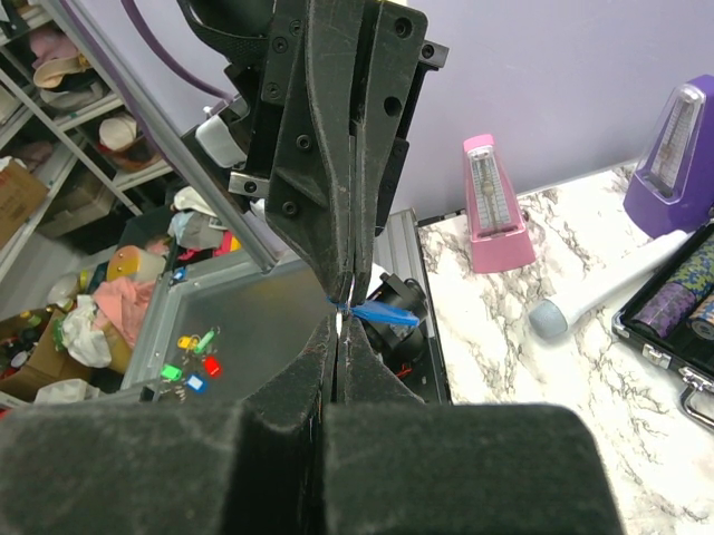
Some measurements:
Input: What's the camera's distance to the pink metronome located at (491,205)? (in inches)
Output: The camera sees the pink metronome located at (491,205) at a depth of 23.8 inches.
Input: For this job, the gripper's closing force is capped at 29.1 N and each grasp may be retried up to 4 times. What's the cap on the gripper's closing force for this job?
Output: The closing force is capped at 29.1 N.
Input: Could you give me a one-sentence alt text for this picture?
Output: A black robot gripper holds a small blue item near a marble-patterned surface, with cluttered shelves off to the left.
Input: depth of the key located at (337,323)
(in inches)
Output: The scene depth at the key located at (337,323) is 5.5 inches.
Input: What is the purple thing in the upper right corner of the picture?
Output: A purple metronome
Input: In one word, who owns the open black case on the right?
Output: Unknown
